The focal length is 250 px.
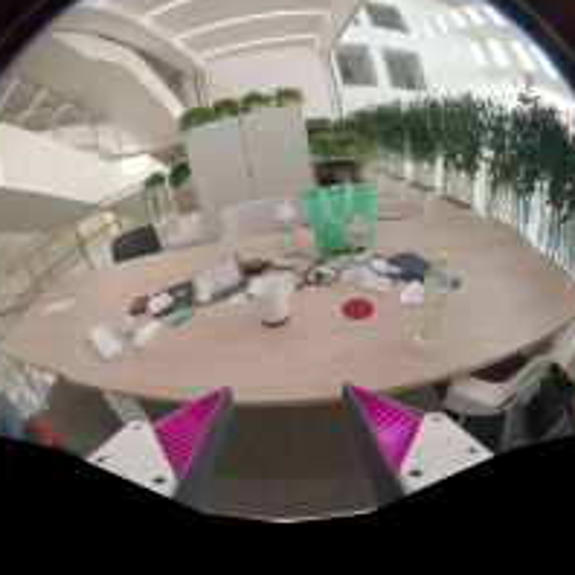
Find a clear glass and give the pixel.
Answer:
(425,323)

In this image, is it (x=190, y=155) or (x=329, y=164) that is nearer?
(x=190, y=155)

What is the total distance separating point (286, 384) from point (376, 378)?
18.9cm

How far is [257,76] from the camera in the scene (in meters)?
5.212

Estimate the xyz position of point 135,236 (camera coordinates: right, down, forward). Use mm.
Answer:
(-1206, -409, 1727)

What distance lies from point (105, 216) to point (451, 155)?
18.781ft

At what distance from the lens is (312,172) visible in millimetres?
3022

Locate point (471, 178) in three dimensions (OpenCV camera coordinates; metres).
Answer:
(2.249, -1.339, 2.247)

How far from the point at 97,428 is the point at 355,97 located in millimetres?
7995

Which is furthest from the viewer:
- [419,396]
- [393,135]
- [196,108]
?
[393,135]

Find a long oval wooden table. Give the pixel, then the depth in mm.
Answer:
(323, 355), 562 mm

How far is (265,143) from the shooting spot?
2.832 metres

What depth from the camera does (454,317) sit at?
57.2 centimetres

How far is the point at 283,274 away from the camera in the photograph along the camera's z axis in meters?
0.924

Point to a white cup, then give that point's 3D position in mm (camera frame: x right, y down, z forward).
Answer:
(274,300), at (-33, 33, 643)

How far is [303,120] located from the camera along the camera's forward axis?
8.837ft

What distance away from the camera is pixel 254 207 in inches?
53.73

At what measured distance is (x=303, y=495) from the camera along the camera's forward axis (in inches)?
31.04

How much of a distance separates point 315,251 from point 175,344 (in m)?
0.661

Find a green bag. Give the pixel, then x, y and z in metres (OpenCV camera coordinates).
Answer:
(344, 222), at (0.216, -0.249, 0.931)

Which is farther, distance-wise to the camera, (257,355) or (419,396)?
(419,396)
